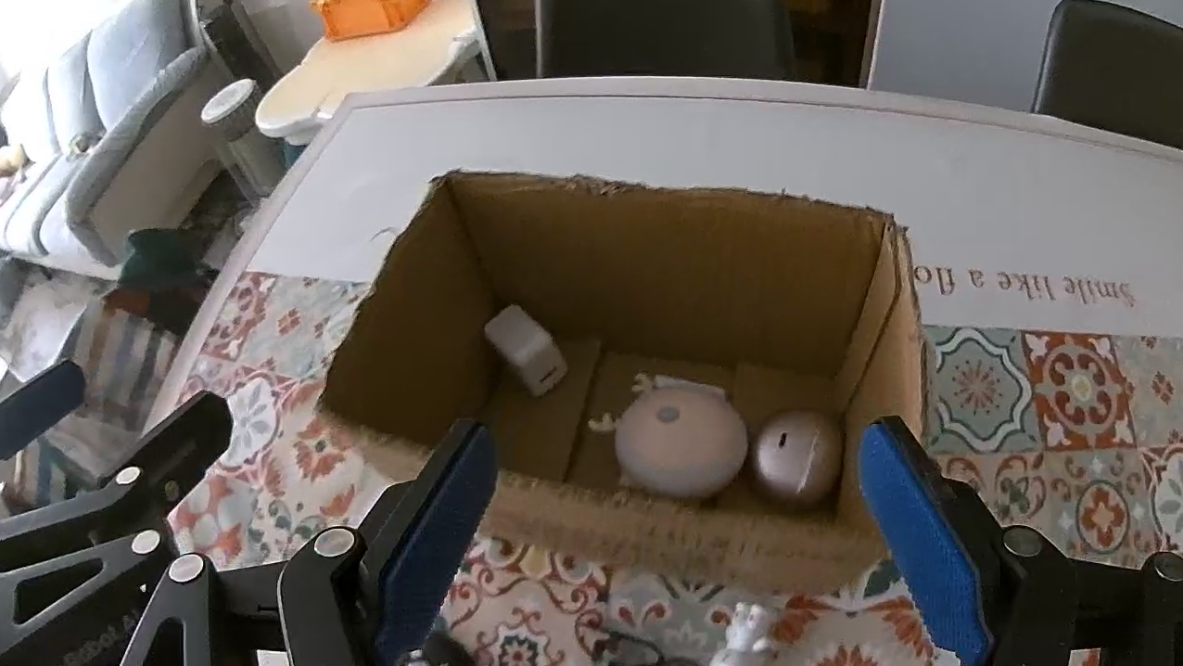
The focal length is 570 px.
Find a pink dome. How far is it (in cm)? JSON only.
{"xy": [681, 442], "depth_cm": 29.1}
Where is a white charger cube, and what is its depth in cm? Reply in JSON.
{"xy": [527, 348], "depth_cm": 32.4}
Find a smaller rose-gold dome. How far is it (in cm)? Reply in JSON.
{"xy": [797, 459], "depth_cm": 29.0}
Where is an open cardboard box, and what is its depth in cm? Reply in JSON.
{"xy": [884, 306], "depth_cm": 25.2}
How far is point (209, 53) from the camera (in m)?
1.344
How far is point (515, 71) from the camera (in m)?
1.271
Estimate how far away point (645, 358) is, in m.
0.371
